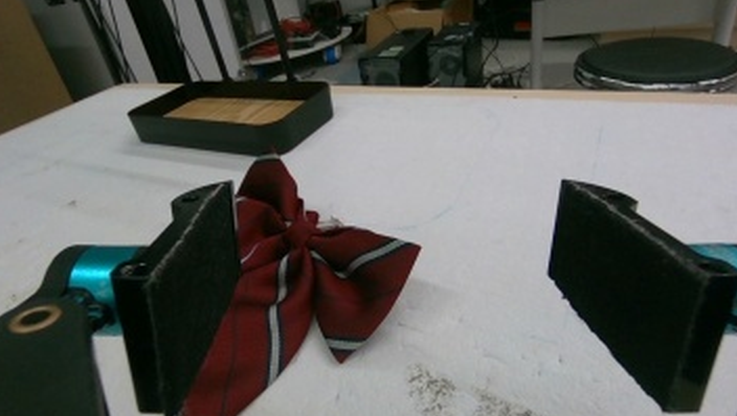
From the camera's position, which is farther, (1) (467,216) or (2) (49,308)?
(1) (467,216)

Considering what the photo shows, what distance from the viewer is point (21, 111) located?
1670mm

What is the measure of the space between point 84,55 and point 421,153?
228.6 centimetres

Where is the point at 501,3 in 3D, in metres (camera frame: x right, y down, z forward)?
(0.778, -1.206, 2.659)

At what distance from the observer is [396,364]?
18.9cm

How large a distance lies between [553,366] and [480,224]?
0.095m

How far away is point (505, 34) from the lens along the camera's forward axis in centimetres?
279.8

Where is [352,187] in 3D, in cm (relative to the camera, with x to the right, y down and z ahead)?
(-1.1, -1.5, 31.2)

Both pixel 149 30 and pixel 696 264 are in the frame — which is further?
pixel 149 30

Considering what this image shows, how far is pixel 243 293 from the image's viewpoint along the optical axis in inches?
8.52

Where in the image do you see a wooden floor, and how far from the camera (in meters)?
(229, 111), 0.459 meters

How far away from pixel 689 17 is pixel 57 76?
2371 millimetres

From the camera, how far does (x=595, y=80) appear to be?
1.012 metres

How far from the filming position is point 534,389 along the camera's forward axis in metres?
0.171

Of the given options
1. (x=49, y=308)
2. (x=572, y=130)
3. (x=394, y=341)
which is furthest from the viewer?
(x=572, y=130)

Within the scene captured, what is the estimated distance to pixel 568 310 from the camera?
0.199m

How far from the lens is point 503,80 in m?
2.094

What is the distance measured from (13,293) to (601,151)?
38.2cm
